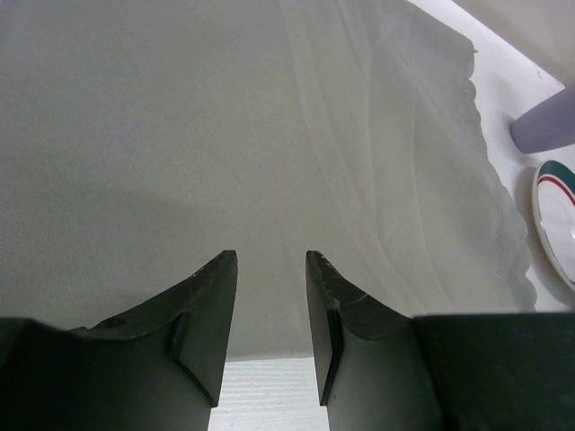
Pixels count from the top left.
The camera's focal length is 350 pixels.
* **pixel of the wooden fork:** Not in view
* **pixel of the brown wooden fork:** Brown wooden fork not found
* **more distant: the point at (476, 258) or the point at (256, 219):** point at (476, 258)
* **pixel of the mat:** (225, 136)
